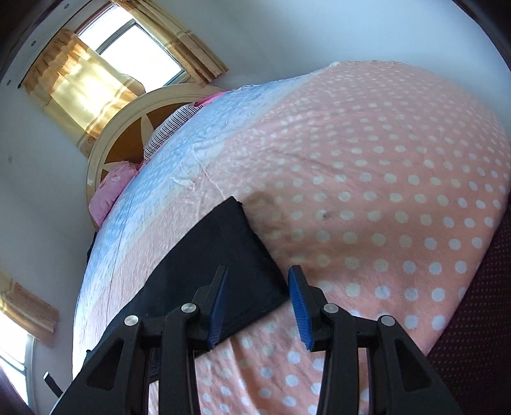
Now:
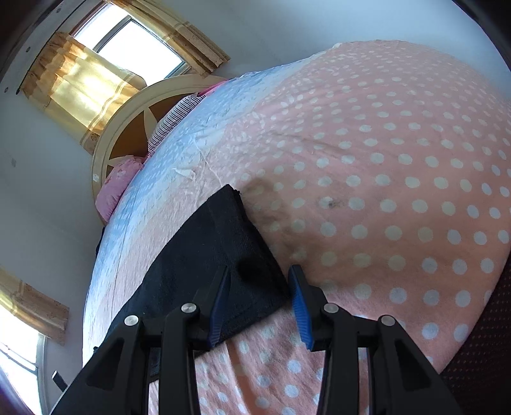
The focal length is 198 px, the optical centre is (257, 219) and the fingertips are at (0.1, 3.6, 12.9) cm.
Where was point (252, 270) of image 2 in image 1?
[255, 271]
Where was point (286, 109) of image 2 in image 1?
[286, 128]
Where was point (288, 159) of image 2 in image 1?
[288, 175]
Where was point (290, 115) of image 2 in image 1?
[289, 134]
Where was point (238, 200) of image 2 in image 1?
[241, 211]
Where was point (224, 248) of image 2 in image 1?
[232, 253]
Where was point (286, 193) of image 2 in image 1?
[286, 206]
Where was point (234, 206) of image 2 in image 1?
[239, 216]
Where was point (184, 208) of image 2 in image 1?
[184, 216]
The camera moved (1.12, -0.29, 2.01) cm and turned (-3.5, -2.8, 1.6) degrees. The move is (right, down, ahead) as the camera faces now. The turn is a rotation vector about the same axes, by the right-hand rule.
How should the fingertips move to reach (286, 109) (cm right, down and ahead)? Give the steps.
In image 1: (286, 128)
Lens distortion: too large to triangulate
Estimated depth ≈ 23.1 cm
Right of the camera ≈ 3.9 cm
Down from the camera ≈ -14.6 cm
From the fingertips = (right, down, depth) - fingertips = (3.9, -14.6, 23.1) - (0.1, 3.6, 12.9) = (3.8, -18.2, 10.2) cm
If I closed now, would that point be between the fingertips? no
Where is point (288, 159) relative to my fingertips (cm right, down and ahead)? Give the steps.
In image 1: (288, 175)
Lens distortion: small
With the camera's turn undone = (288, 175) rotated by (3.5, 2.8, -1.6) degrees = (297, 161)
Parallax in x = 297 - 288 = 9 px, too small to triangulate
Estimated depth ≈ 17.2 cm
Right of the camera ≈ 2.8 cm
Down from the camera ≈ -5.5 cm
From the fingertips = (right, down, depth) - fingertips = (2.8, -5.5, 17.2) - (0.1, 3.6, 12.9) = (2.7, -9.1, 4.3) cm
If I closed now, would that point be between the fingertips? no
